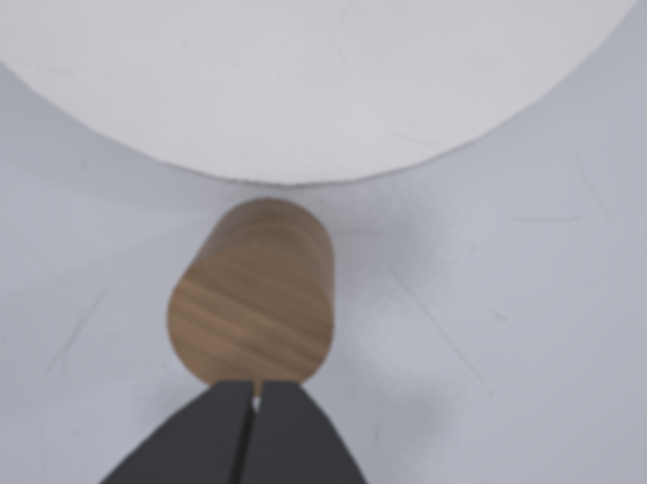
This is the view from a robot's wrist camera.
What is the true 3D distance from the surface at 154,57 to the cylinder at 256,297, in millimetres?
Answer:
79 mm or so.
What's the camera's distance to the surface at 154,57, in millimetres?
Answer:
It's about 167 mm away.
I'd like the distance from the camera to the surface at 225,390. Report lengths in millimetres.
Answer:
Roughly 85 mm from the viewpoint.
Tell me if the cylinder at 256,297 is farther away than the surface at 555,161.
Answer:
Nope
